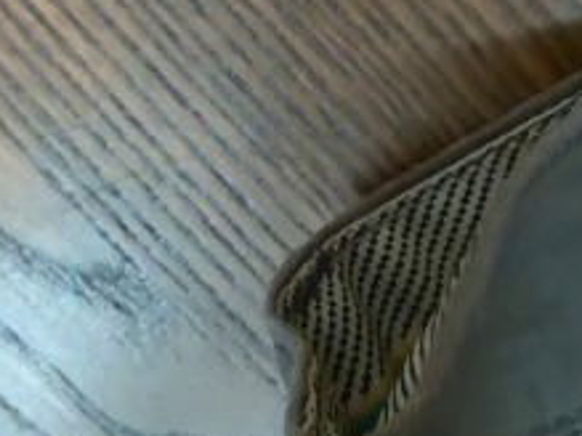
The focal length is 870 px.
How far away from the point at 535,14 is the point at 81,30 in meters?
0.063

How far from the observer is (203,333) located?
133 mm

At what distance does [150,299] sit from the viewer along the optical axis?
13.2 cm

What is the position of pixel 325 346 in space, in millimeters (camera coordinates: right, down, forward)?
(5, 18, 124)

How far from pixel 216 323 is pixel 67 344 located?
2.4cm

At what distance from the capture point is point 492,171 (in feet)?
0.381

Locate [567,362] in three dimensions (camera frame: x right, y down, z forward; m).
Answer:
(0.040, 0.021, 0.122)

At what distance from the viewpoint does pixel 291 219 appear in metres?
0.125

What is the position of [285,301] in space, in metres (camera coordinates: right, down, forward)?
(0.000, 0.012, 0.127)

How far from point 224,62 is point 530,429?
6.9 centimetres

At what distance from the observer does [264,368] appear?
133mm

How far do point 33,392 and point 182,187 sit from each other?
4.2 centimetres

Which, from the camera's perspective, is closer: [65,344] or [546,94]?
[546,94]

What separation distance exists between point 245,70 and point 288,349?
0.041 metres

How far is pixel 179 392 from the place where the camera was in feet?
0.447

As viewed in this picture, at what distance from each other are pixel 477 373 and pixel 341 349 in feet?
0.066

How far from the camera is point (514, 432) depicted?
12.5 centimetres

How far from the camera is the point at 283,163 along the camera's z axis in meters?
0.123

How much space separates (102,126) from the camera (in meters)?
0.126
